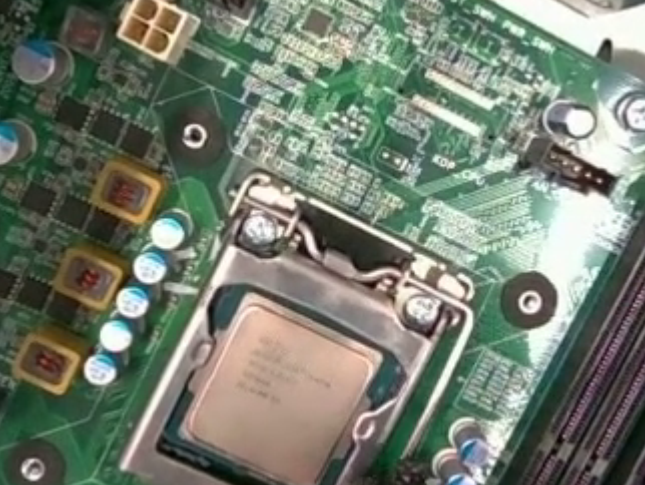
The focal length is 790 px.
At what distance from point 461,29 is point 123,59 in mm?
66

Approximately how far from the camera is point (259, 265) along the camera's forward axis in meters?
0.155

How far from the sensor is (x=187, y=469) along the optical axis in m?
0.161

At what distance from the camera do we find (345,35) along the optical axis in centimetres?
15.3

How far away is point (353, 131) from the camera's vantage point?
15.6cm

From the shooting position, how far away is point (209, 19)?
15.2cm

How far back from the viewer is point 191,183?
0.156 metres

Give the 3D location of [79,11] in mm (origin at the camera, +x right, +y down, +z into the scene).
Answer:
(-45, -43, 146)

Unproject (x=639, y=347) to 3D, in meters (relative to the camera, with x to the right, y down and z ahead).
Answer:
(0.064, 0.021, 0.159)

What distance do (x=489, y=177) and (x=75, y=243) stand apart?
0.273 feet

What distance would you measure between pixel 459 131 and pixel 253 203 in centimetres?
4.3

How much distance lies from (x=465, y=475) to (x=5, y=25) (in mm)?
127

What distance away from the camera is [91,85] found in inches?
6.04

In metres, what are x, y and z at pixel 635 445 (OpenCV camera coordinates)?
(0.064, 0.042, 0.163)

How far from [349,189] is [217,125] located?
0.029m

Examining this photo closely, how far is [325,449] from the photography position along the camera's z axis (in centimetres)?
16.1

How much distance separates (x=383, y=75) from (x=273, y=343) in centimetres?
5.7

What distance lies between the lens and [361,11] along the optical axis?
0.153 m
